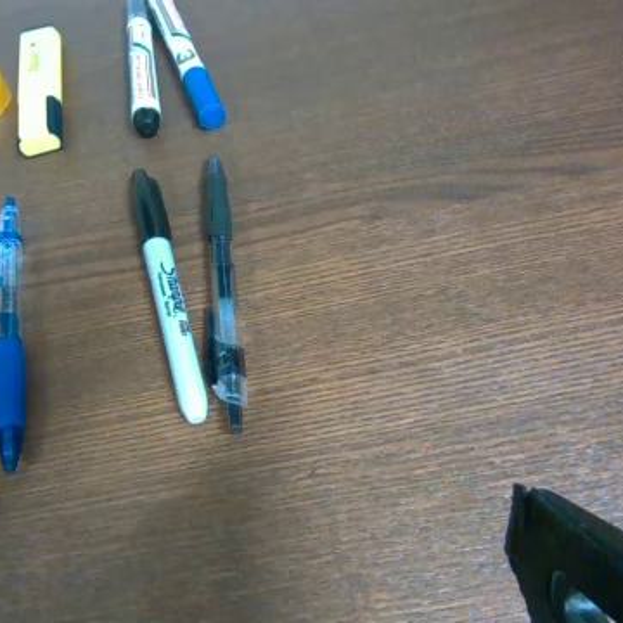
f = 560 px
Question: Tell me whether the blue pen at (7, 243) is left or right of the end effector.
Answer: left

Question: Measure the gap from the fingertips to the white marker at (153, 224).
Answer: 18.1 cm

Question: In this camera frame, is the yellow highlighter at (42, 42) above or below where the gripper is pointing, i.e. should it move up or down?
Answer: up

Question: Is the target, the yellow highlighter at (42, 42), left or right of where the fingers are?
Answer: left

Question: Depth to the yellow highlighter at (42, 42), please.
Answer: 34.9 cm

